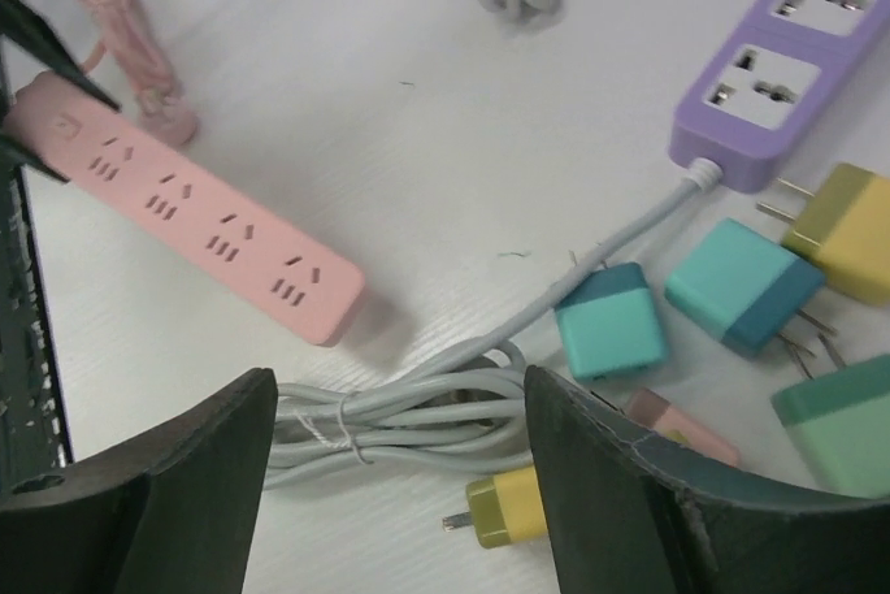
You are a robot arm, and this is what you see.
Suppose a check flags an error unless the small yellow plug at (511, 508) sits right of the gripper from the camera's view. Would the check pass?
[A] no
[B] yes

B

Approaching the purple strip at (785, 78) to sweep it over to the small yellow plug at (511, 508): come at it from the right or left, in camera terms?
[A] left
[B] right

B

